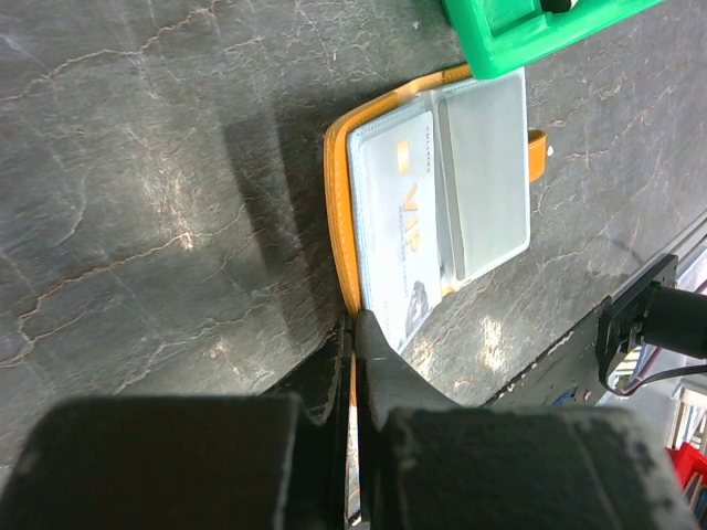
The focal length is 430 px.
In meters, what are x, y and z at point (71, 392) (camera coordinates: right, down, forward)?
(-0.081, 0.035, 0.119)

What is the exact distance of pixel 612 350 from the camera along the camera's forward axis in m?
0.410

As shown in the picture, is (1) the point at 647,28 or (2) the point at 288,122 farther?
(1) the point at 647,28

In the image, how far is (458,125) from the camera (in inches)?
7.41

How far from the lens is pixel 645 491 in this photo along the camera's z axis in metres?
0.030

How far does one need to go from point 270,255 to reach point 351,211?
0.117 feet

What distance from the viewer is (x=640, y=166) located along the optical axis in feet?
1.251

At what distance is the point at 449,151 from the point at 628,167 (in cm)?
25.9

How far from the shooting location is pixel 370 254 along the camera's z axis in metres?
0.144

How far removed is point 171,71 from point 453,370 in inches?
7.96

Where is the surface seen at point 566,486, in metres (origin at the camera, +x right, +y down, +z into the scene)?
(0.014, 0.015, 0.030)

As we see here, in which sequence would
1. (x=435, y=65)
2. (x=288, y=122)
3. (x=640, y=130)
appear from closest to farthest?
1. (x=288, y=122)
2. (x=435, y=65)
3. (x=640, y=130)

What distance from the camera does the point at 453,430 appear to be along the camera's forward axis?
32mm

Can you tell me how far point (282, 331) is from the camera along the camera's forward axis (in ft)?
0.534

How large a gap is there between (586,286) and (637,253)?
12.2 cm

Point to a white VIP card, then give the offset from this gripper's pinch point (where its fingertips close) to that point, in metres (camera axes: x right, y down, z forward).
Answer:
(392, 221), offset (0.013, -0.035, 0.003)

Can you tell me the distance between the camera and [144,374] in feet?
0.432

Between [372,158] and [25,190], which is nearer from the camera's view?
[25,190]
